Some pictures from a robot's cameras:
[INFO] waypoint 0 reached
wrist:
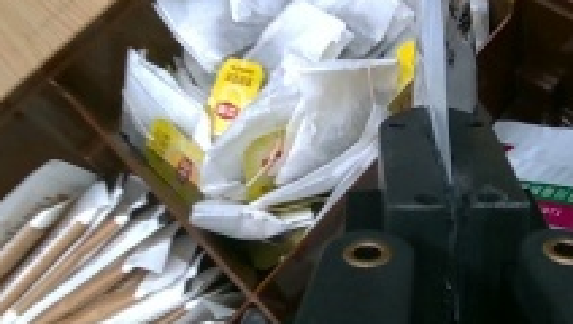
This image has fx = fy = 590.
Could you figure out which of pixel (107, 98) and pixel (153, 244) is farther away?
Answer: pixel (107, 98)
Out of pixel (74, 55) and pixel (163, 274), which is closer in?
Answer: pixel (163, 274)
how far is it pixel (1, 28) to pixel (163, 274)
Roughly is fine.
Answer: about 232 mm
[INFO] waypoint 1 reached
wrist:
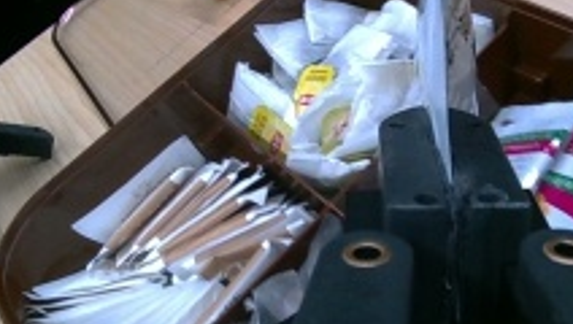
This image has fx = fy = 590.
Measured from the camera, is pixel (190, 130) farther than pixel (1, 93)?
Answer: no
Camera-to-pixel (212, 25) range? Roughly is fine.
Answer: about 447 mm
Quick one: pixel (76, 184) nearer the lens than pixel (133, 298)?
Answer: no
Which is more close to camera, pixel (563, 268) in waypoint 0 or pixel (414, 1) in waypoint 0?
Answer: pixel (563, 268) in waypoint 0
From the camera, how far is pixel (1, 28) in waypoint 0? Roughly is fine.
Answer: about 362 mm
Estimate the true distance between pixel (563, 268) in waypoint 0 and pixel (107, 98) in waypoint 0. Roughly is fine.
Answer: about 215 mm
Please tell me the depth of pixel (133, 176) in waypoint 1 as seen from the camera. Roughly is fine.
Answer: about 324 mm
